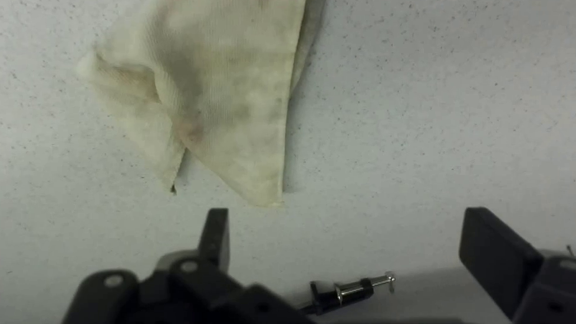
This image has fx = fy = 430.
Give the depth of the point at (344, 27) relative to the camera. Measure in millimetres. A rough figure will do. 327 mm
Taking depth into account, what's the distance between the point at (363, 293) and the point at (563, 156) in millimetres? A rough figure will do. 276 mm
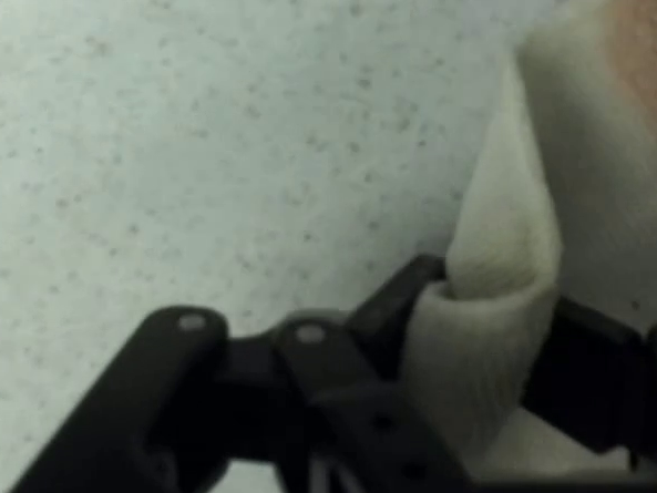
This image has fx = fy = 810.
Give the depth of the point at (269, 14) relative to the camera. Measure in millimetres. A rough figure will do. 169 mm
Taking depth into account, what's the distance between the point at (269, 14) and the point at (434, 363) in millimetres? A rough figure will do. 87 mm
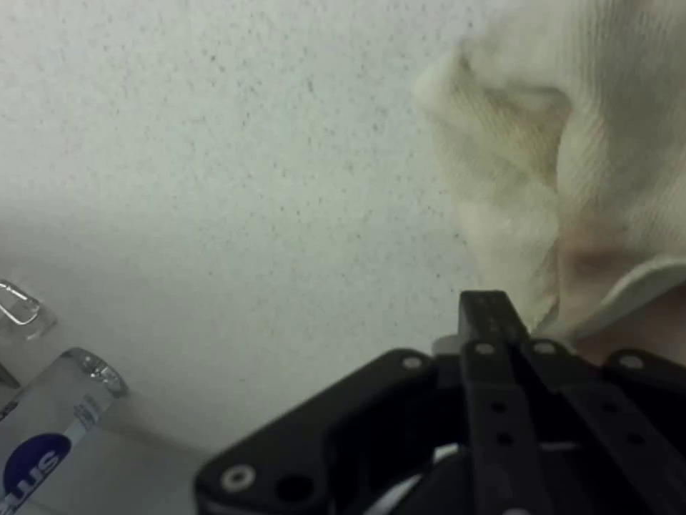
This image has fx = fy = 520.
Give the depth of the point at (451, 89) relative to the camera. Measure in millimetres. A rough figure will do. 186 mm
Taking depth into account, what's the distance between the point at (34, 257) and the point at (8, 168) in millimetres? A rough figure will do. 103 mm
